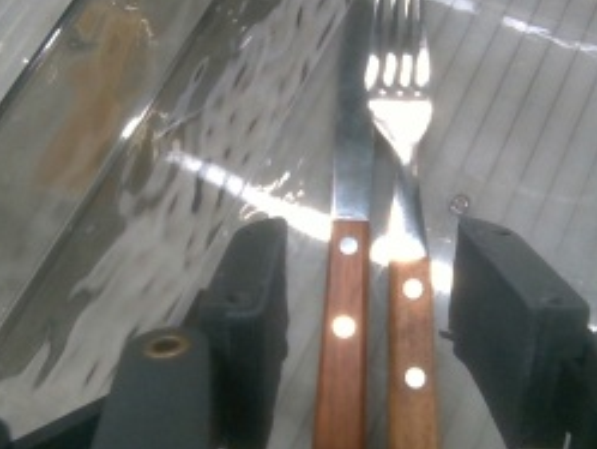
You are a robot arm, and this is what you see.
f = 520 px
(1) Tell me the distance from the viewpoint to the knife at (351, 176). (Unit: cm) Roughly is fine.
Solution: 18 cm.
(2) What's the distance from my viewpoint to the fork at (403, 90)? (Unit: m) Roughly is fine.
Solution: It's 0.19 m away.
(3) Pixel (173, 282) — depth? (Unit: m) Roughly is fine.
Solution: That's 0.18 m.
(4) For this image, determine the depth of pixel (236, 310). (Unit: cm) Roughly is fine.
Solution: I'd say 7 cm.
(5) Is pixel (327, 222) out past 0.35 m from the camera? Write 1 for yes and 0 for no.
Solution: 0
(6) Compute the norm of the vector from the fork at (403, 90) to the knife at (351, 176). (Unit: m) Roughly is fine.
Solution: roughly 0.04 m
